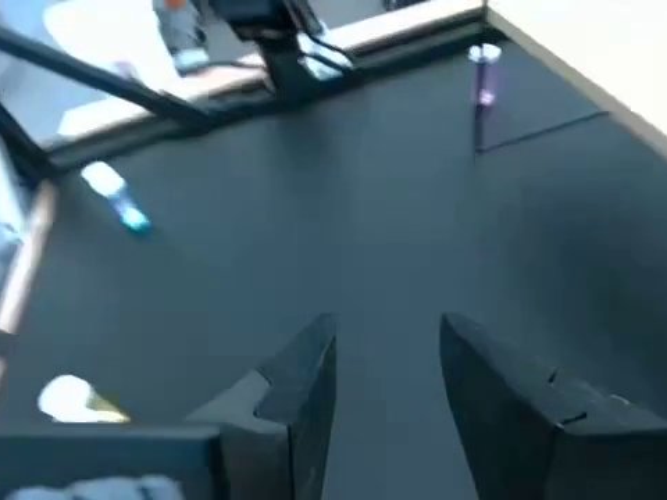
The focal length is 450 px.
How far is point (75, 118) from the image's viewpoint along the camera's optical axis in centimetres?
66.7

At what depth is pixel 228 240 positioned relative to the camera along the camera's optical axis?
44.9 centimetres

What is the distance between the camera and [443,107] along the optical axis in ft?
1.71

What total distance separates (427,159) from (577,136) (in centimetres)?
14.9

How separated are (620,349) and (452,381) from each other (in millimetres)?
268

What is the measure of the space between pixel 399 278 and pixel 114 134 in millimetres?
464

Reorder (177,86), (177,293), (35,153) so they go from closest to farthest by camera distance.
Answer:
(177,293) < (35,153) < (177,86)

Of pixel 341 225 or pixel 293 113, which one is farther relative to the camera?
pixel 293 113

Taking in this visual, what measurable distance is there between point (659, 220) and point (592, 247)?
0.06 metres

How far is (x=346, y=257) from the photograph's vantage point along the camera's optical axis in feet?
1.32

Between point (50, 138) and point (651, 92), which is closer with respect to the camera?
point (651, 92)

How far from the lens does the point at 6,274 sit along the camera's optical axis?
19.26 inches

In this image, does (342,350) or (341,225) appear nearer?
(342,350)

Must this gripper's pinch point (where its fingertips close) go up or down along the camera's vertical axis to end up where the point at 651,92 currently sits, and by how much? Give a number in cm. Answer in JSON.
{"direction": "up", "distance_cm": 10.6}

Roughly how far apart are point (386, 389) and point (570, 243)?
0.19 m

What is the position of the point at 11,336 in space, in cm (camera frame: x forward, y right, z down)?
(42.5, -30.3, 8.2)

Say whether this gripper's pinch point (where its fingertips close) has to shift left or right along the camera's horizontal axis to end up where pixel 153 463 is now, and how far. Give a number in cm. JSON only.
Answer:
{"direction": "left", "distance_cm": 2.7}

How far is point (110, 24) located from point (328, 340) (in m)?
2.29

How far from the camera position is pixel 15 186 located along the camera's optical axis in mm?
550

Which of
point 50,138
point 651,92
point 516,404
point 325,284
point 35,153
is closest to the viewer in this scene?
point 516,404

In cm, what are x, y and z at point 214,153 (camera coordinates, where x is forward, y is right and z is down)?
(55.8, -14.6, -11.9)

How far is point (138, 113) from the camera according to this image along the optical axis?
2.065 ft

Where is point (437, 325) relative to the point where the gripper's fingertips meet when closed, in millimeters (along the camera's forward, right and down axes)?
(230, 66, 38)

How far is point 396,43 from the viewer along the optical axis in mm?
622

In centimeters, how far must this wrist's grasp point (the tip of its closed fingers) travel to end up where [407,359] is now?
22.9

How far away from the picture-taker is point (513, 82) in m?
0.53

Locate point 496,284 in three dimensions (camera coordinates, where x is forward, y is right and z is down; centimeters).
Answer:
(35.1, 12.9, 2.7)
